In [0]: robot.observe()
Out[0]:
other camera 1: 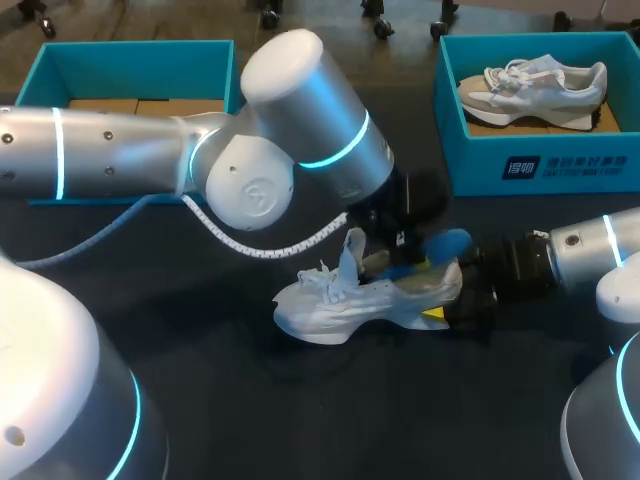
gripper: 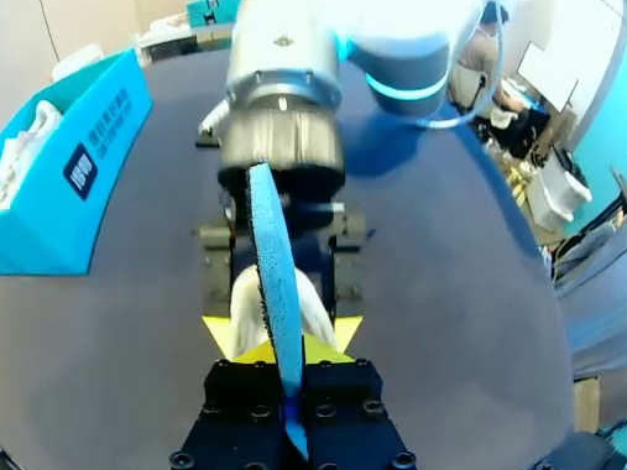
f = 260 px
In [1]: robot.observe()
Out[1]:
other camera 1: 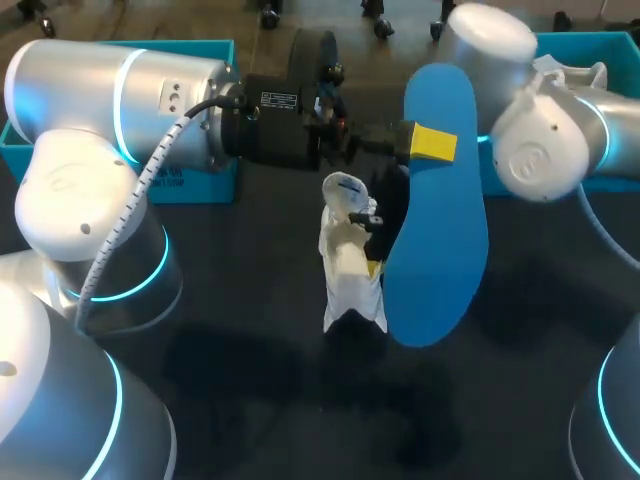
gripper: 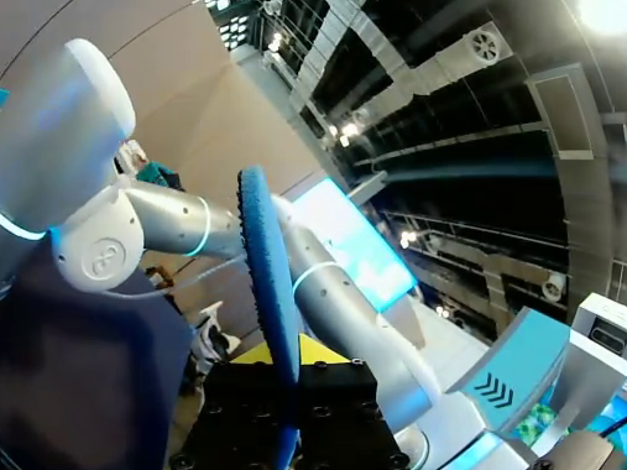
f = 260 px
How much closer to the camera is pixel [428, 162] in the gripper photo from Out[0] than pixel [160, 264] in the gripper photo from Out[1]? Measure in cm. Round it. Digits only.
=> 166
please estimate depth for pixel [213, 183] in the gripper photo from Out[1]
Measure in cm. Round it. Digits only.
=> 212
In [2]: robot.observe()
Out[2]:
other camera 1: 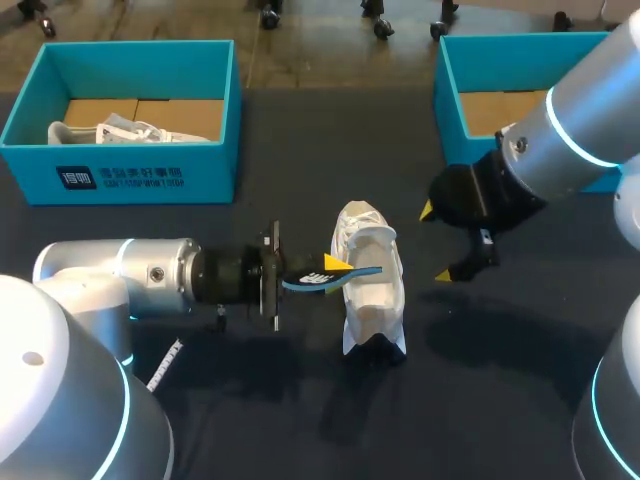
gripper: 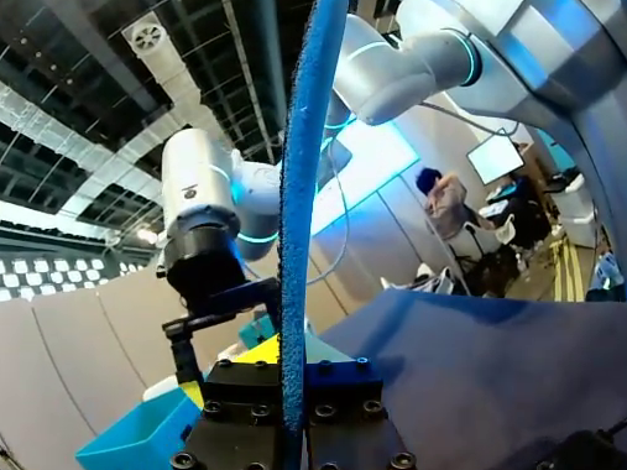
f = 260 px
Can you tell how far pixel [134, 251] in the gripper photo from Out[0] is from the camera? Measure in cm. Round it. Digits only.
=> 25
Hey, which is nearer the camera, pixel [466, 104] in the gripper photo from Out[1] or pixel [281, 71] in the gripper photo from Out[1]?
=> pixel [466, 104] in the gripper photo from Out[1]
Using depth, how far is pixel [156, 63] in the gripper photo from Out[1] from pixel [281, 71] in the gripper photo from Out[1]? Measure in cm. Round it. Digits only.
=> 708
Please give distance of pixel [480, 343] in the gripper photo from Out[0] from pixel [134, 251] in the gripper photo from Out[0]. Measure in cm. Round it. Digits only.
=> 40
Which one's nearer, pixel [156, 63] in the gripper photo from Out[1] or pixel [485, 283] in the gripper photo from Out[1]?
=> pixel [156, 63] in the gripper photo from Out[1]
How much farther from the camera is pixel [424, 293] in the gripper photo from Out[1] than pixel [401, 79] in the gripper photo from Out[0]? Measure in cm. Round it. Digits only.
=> 853
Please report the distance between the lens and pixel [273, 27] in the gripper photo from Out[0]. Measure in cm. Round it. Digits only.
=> 15
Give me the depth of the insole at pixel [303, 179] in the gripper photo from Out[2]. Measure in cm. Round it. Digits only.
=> 6
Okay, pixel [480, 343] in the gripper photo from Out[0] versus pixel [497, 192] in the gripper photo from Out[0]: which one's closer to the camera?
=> pixel [480, 343] in the gripper photo from Out[0]
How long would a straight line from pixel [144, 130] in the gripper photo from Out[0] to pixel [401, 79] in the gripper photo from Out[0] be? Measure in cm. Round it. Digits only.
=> 41
